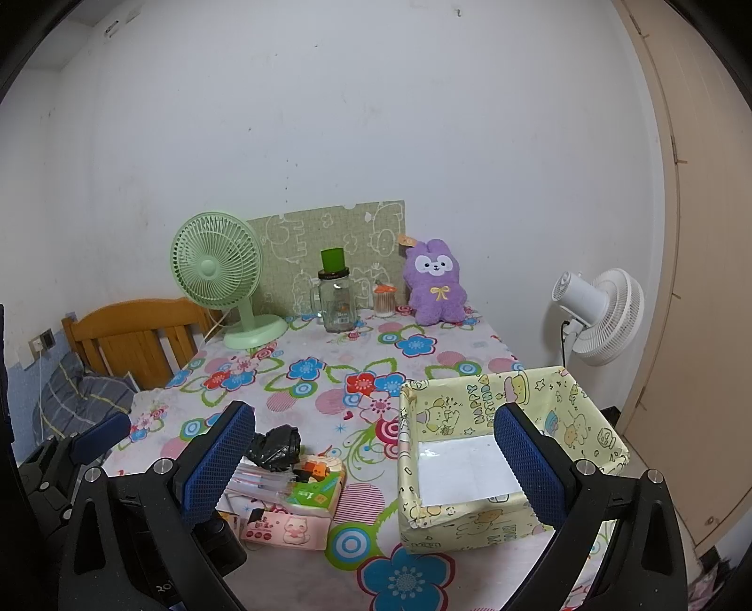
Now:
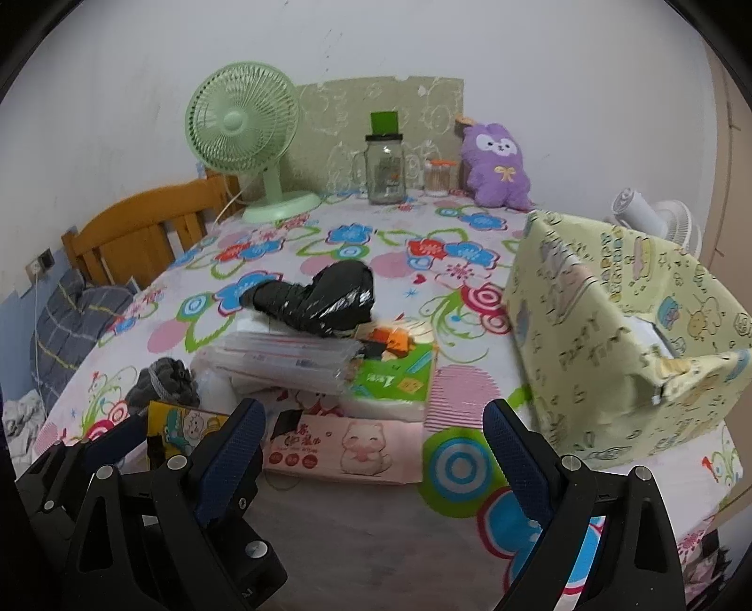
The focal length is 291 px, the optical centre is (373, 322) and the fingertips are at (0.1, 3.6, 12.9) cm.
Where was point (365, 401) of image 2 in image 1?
[296, 506]
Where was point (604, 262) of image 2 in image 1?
[473, 403]
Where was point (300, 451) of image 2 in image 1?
[262, 530]
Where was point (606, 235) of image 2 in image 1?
[472, 386]
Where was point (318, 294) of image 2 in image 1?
[267, 448]
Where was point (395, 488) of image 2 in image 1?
[312, 552]
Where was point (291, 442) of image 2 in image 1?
[258, 526]
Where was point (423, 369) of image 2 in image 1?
[330, 489]
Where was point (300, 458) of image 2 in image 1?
[262, 534]
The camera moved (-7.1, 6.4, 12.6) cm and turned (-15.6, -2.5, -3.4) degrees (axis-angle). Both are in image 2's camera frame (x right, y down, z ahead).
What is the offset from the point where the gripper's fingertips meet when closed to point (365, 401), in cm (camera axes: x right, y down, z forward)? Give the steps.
Same point in image 1: (296, 506)
Lens distortion: too large to triangulate
Estimated depth ≈ 16.2 cm
Right of the camera = (x - centre x) · depth / focal length = (365 - 373) · 16.2 / 291 = -0.4 cm
Down from the camera = (y - centre y) · depth / focal length = (401 - 322) · 16.2 / 291 = 4.4 cm
From the fingertips = (right, down, depth) - fingertips = (-0.4, 4.4, 16.2) - (0.1, 3.6, 12.9) = (-0.5, 0.8, 3.3) cm
Would closing now pinch that exact spot? no
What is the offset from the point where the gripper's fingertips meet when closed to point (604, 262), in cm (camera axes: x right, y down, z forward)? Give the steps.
Same point in image 1: (473, 403)
Lens distortion: too large to triangulate
Estimated depth ≈ 18.0 cm
Right of the camera ≈ 19.1 cm
Down from the camera ≈ -5.0 cm
From the fingertips = (right, down, depth) - fingertips = (19.1, -5.0, 18.0) - (0.1, 3.6, 12.9) = (19.0, -8.6, 5.1) cm
Would closing now pinch that exact spot? no
